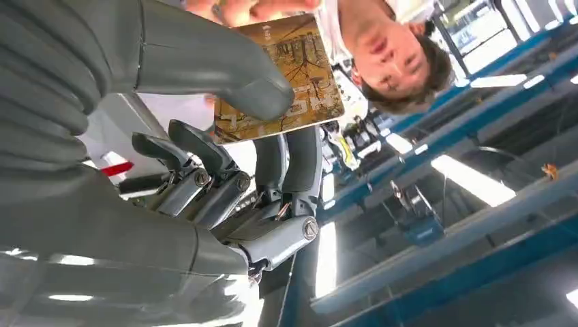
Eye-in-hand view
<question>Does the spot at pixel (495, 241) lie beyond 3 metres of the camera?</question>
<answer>no</answer>
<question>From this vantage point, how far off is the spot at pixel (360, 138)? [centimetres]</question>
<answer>212.8 centimetres</answer>
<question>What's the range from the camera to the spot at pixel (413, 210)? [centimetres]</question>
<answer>208.5 centimetres</answer>
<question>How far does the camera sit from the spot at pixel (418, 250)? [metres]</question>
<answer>2.275 metres</answer>
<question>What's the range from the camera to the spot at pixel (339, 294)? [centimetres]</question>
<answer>254.4 centimetres</answer>
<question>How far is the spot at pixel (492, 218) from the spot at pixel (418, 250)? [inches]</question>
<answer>22.3 inches</answer>
